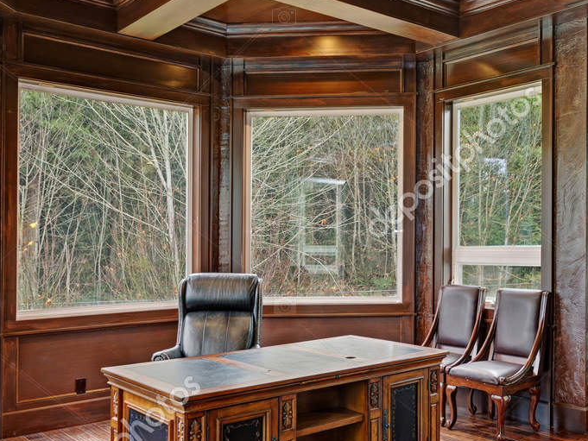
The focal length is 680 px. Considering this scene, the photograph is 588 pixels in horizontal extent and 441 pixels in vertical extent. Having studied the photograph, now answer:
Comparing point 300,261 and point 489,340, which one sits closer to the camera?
point 489,340

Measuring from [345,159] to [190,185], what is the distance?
136cm

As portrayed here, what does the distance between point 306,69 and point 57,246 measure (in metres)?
2.52

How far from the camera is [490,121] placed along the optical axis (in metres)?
5.56

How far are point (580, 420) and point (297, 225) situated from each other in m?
2.86

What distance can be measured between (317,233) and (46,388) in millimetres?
2470

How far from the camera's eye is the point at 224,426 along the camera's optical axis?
286cm

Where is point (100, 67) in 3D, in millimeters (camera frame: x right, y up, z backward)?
(-1444, 1150, -5577)

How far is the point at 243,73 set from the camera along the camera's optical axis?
20.1ft

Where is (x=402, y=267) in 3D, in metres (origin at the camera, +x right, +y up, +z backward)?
(0.98, -0.42, -5.88)

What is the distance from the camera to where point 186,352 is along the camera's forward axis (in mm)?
4537

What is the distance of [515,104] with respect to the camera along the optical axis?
5390mm

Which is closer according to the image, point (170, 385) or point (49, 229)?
point (170, 385)

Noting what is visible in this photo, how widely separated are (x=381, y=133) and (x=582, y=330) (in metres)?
2.46

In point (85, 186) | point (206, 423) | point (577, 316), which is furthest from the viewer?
point (85, 186)

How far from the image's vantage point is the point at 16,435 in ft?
16.4

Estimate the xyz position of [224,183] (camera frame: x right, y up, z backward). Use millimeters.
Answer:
(-568, 300, -6017)

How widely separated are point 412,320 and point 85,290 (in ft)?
8.76

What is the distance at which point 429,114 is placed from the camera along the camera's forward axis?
19.2ft

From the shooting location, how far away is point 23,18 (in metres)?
5.19

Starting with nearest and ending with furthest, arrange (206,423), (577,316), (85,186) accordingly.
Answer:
(206,423) < (577,316) < (85,186)

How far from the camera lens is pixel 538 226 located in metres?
5.14
